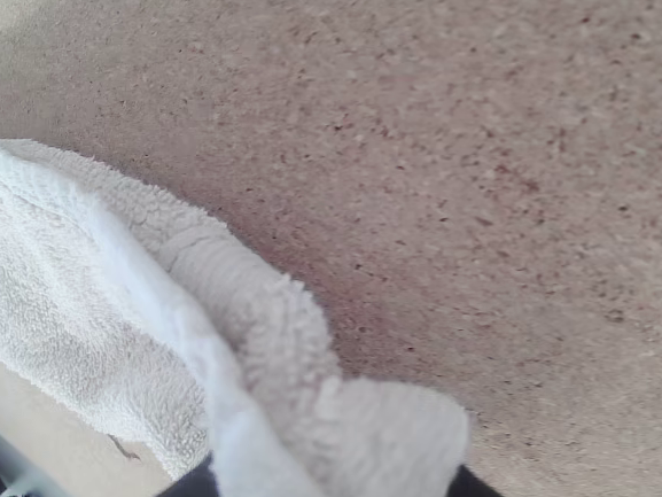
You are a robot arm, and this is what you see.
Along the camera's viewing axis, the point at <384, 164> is 4.1 inches out.
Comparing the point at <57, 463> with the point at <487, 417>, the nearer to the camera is the point at <487, 417>.
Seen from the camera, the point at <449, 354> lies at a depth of 4.5 inches.
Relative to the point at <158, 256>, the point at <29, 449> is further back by 10.0 inches.
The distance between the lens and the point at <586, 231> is 3.5 inches.
